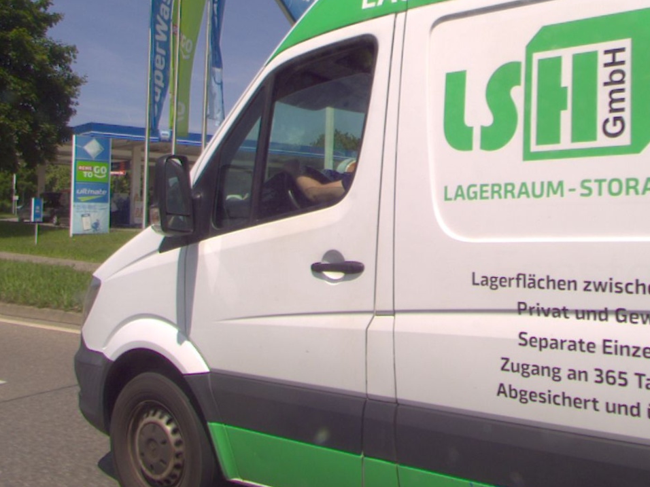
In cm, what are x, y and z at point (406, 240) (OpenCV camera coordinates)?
(30, -1, 238)

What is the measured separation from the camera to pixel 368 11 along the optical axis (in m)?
2.56

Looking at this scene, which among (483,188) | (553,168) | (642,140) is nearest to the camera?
(642,140)

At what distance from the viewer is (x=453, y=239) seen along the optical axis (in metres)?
2.24

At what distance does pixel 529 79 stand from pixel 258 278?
4.43 ft

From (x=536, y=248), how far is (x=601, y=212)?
0.23 meters

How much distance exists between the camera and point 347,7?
2.51 m

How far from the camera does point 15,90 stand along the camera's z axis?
93.9 ft

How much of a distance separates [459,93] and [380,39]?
0.43 metres

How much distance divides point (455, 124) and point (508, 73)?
0.25m

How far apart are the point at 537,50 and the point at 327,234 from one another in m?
1.03

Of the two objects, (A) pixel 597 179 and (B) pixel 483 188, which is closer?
(A) pixel 597 179

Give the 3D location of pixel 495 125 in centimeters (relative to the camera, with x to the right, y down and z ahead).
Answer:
(57, -38, 217)

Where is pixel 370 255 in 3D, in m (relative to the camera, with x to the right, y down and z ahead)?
(0.17, 0.04, 2.46)

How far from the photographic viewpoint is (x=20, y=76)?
96.5 ft

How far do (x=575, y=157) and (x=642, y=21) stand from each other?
45 centimetres

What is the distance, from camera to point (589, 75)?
199cm

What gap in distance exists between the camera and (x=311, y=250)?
8.70 feet

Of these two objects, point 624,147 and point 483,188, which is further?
point 483,188

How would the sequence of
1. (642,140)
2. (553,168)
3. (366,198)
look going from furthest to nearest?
(366,198)
(553,168)
(642,140)

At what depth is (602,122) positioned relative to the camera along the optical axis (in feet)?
6.45

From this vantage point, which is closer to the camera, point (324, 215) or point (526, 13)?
point (526, 13)

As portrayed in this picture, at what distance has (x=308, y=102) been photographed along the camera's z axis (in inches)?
109
